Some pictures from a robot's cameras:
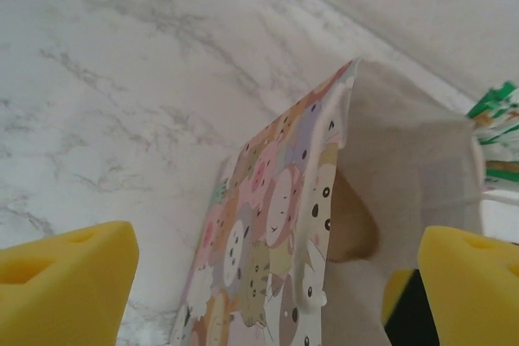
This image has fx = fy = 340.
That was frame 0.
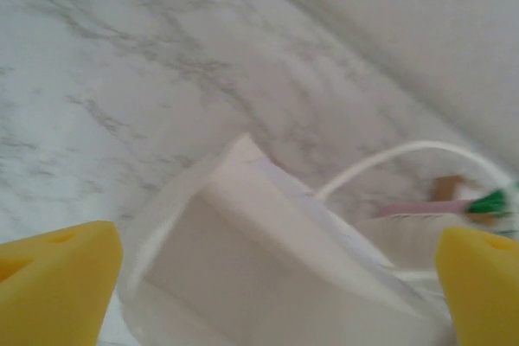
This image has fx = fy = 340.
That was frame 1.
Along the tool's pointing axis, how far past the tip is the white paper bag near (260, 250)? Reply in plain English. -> Roughly 10.2 inches ahead of the tips.
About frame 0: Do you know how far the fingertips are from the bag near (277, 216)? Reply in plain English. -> roughly 3.6 inches
